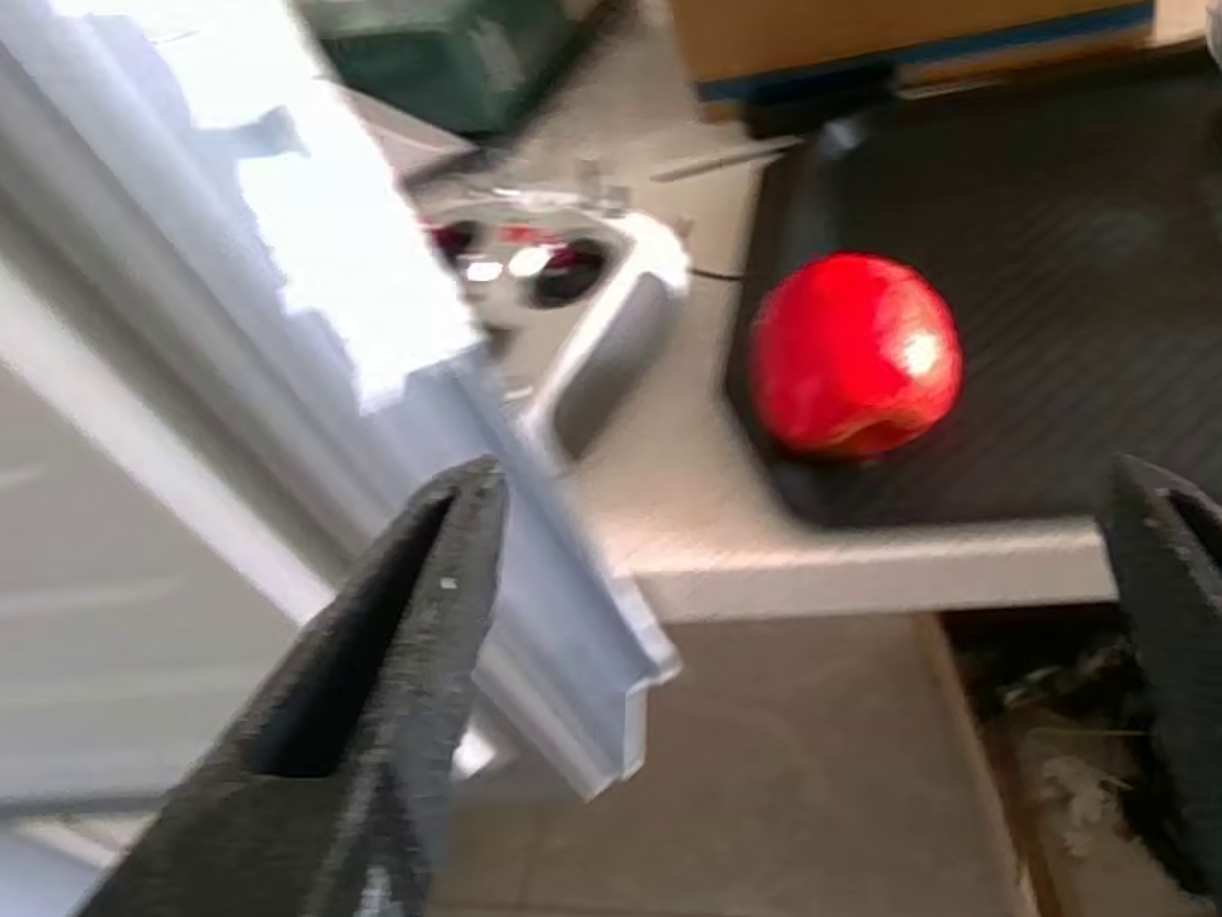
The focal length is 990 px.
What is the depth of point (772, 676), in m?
1.38
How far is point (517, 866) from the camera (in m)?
1.29
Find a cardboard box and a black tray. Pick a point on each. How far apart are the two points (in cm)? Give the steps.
Cardboard box: pixel (778, 24), depth ≈ 56.1 cm
Black tray: pixel (1195, 334), depth ≈ 40.6 cm
Gap across the image ≈ 26.1 cm
Depth gap = 56.1 - 40.6 = 15.5 cm
Straight-line distance = √(gap across the image² + depth gap²) = √(26.1² + 15.5²) = 30.4 cm
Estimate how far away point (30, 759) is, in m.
0.45
